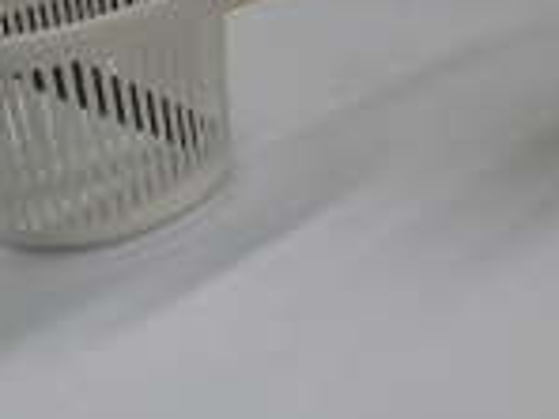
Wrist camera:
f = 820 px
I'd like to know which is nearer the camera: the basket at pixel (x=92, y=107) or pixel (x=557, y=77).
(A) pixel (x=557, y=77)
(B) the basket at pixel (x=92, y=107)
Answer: (B)
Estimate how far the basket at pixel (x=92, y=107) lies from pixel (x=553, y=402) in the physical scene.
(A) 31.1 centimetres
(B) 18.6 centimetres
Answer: (B)
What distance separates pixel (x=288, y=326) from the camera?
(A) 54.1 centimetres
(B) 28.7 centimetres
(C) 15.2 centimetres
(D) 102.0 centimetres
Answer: (B)
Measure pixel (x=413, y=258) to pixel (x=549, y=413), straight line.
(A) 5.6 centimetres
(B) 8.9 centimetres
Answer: (B)
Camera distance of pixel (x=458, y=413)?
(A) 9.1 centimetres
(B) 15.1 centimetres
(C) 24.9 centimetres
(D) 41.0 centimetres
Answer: (C)
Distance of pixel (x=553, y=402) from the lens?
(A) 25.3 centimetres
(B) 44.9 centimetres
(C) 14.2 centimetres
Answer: (A)
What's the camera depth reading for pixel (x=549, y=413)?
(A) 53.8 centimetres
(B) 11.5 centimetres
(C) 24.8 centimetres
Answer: (C)
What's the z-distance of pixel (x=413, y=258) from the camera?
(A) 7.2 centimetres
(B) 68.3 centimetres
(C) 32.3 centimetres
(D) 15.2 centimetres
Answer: (C)
